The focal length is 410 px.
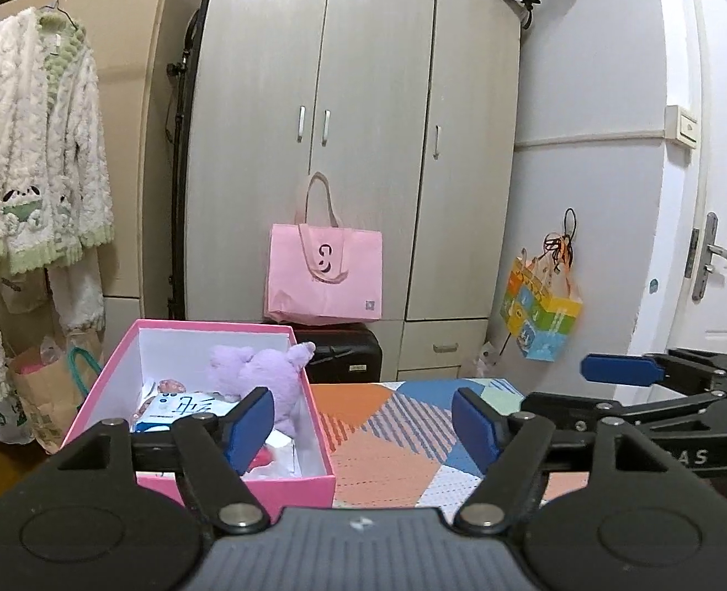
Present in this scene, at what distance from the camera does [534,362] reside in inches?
47.94

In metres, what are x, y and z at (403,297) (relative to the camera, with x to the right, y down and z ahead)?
(0.130, 0.008, 1.350)

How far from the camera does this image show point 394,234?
127.6cm

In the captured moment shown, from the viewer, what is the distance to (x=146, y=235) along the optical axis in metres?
1.18

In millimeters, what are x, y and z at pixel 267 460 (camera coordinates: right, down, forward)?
(-93, 161, 370)

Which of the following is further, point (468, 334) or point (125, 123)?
point (468, 334)

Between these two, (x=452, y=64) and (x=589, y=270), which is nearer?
(x=589, y=270)

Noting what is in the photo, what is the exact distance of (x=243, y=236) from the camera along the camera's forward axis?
3.747ft

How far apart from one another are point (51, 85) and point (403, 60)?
3.315 feet

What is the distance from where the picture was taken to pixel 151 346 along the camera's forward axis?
0.47 metres

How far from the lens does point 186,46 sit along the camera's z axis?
1129 mm

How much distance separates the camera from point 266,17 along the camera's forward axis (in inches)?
38.14

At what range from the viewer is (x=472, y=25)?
113.5cm

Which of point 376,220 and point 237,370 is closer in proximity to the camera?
point 237,370

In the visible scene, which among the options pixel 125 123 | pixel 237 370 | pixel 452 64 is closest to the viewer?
pixel 237 370

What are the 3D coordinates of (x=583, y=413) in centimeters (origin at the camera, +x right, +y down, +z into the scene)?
(10.0, 5.3, 16.3)

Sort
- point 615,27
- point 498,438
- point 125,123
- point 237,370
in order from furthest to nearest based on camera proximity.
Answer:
point 125,123 → point 615,27 → point 237,370 → point 498,438

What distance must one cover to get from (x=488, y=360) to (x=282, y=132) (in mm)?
1019

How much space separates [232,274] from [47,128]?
0.68m

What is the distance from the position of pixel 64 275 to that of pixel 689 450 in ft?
4.42

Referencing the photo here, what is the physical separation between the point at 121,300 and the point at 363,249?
2.652ft

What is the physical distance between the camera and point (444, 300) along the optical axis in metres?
1.40

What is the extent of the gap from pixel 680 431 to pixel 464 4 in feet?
4.74
